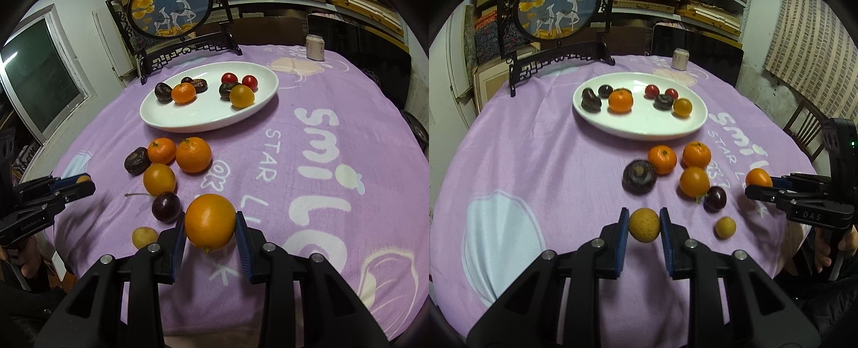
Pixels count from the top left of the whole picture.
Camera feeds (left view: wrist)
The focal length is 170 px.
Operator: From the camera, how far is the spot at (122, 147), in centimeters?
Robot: Somewhere near 26.2 centimeters.
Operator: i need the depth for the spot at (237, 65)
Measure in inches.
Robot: Looks like 12.2 inches.
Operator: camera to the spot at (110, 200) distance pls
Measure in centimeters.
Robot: It's roughly 19.4 centimeters from the lens.
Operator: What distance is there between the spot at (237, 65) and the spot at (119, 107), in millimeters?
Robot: Roughly 346 millimeters in a straight line.
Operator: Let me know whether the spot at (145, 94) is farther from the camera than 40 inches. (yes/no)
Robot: no
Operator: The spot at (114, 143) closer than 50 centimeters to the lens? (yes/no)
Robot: yes
